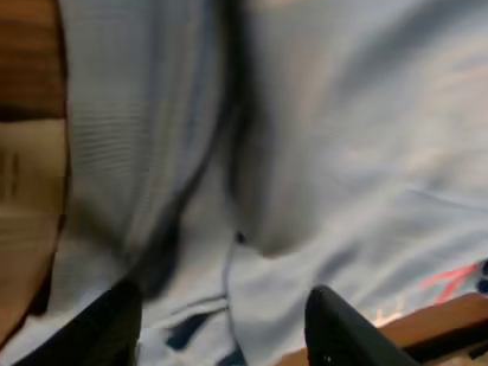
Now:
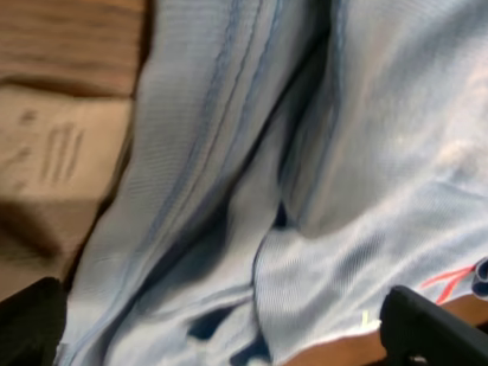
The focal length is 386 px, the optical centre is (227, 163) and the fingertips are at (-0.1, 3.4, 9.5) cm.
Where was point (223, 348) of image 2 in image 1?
[202, 356]
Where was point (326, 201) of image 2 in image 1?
[283, 217]
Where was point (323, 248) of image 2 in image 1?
[297, 257]
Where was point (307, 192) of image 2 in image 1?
[260, 209]
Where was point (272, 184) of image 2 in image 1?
[225, 202]
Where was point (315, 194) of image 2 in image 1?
[270, 211]
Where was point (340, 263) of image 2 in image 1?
[317, 271]
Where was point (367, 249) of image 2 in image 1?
[344, 257]
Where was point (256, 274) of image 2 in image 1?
[228, 283]
